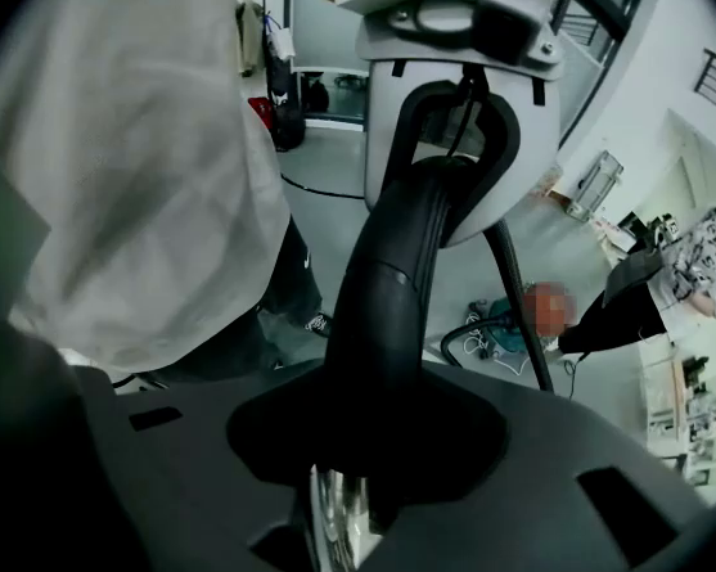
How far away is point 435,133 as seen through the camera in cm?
180.7

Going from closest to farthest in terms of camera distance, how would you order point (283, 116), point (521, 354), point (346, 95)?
point (521, 354) < point (283, 116) < point (346, 95)

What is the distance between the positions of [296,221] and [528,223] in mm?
2223

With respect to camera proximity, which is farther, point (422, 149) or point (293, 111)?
point (422, 149)

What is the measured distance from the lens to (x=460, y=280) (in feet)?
3.783

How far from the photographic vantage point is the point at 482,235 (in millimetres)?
1353

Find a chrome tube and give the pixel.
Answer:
(331, 522)

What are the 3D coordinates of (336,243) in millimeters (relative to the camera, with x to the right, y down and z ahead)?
(-138, -263, 1187)

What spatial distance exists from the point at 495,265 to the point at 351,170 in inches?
55.97

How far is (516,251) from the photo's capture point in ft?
4.367

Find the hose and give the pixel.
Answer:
(388,278)

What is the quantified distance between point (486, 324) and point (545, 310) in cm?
27.5

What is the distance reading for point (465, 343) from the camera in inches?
38.67

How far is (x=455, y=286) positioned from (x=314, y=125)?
7.784 ft

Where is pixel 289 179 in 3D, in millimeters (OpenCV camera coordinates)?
(-573, -864, 1420)

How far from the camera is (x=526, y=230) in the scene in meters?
1.470

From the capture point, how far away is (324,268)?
1.112 m

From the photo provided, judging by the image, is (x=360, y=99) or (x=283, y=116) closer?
(x=283, y=116)

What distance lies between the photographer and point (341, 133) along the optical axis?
72.51 inches
